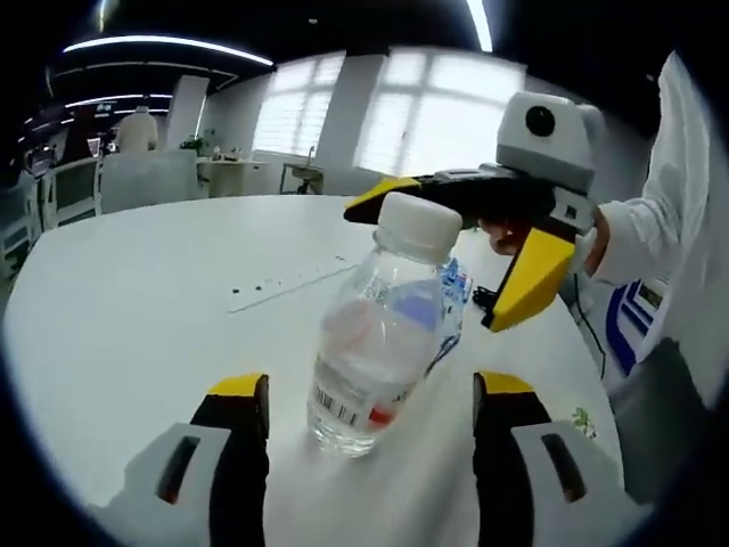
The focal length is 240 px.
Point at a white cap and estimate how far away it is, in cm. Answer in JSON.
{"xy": [418, 225], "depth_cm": 8.1}
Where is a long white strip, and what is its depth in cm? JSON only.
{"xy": [285, 283], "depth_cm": 34.2}
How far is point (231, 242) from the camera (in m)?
0.416
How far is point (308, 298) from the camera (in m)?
0.324
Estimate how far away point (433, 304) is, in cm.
9.4
